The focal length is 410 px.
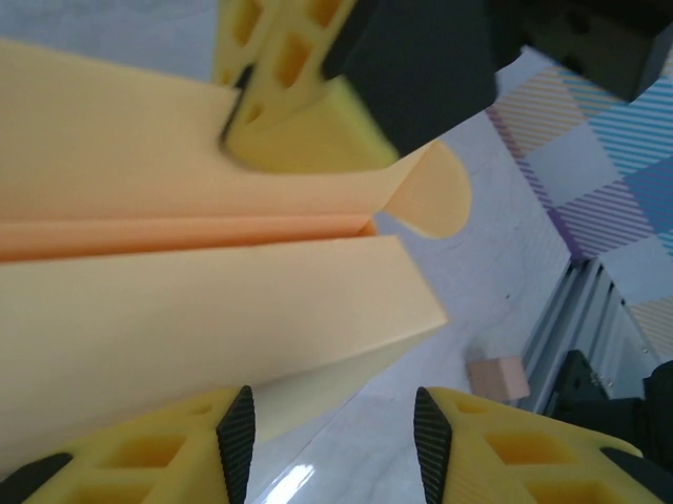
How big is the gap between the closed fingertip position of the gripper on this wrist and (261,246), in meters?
0.048

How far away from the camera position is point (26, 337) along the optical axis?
72mm

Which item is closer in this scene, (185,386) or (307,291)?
(185,386)

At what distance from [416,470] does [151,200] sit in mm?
240

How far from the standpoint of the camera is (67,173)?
0.083 metres

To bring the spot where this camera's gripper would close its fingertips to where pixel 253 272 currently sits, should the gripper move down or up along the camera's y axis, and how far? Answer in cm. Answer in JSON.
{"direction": "up", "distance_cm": 3.0}

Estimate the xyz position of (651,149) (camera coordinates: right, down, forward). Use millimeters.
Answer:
(395, -128, 502)

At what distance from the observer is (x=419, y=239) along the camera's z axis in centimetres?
34.4

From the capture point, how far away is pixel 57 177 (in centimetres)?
8.3

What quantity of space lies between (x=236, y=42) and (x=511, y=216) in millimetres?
437

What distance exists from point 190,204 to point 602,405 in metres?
0.380

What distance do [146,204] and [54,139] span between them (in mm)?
26

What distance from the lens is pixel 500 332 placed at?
371 mm

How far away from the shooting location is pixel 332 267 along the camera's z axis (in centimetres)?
12.9

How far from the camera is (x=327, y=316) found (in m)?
0.118

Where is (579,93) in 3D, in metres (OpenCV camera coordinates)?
(0.320, -0.205, 0.523)

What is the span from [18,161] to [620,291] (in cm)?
70.4

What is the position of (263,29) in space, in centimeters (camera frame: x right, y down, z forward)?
(-1.5, -4.9, 8.9)

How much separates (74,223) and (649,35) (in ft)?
0.417

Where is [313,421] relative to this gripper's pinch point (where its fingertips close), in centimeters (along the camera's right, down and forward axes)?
(-1.0, 5.8, 13.4)

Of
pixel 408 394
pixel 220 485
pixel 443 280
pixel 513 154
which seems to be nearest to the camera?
pixel 220 485

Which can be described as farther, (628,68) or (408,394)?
(408,394)

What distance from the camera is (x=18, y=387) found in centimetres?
6.8

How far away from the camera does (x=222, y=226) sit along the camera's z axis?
118mm

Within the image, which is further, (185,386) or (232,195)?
(232,195)

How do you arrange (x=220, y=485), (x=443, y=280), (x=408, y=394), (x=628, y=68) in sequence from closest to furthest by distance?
(x=220, y=485), (x=628, y=68), (x=408, y=394), (x=443, y=280)

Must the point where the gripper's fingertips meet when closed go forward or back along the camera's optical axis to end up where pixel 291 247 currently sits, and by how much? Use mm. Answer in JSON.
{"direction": "forward", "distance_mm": 29}
